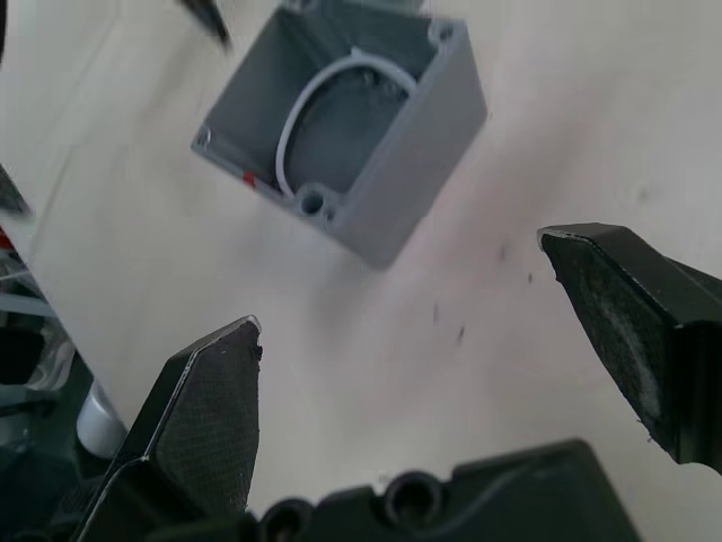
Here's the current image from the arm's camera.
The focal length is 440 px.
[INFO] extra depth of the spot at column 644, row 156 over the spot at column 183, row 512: 7.0 centimeters
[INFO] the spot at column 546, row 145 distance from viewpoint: 14.8 centimeters
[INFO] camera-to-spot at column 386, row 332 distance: 14.5 centimeters
